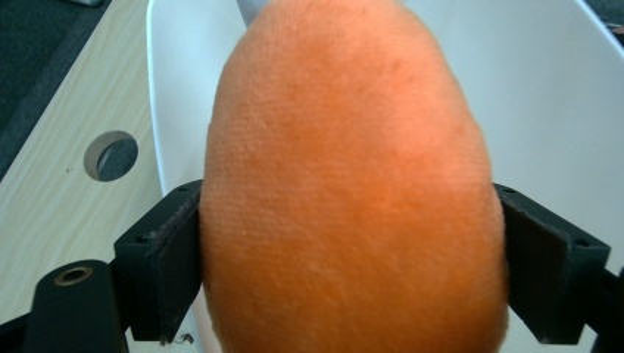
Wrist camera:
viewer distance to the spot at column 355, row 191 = 6.1 centimeters
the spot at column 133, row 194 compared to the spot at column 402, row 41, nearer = The spot at column 402, row 41
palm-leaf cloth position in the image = Not in frame
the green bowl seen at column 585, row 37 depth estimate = Not in frame
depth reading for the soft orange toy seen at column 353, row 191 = 6.1 centimeters
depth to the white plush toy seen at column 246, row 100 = Not visible
